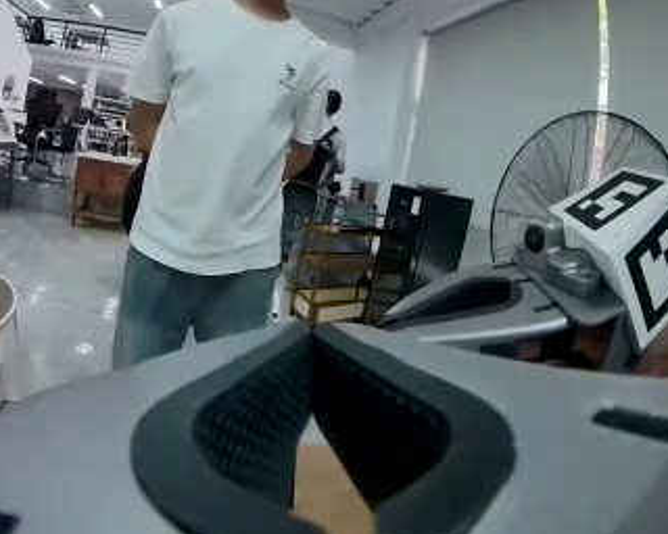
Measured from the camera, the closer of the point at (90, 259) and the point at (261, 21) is the point at (261, 21).
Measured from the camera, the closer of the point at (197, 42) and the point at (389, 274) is the point at (197, 42).
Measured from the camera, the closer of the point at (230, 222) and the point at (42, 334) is the point at (230, 222).
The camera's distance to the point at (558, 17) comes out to 4.4 feet.
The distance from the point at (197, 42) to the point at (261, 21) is 0.5 feet.
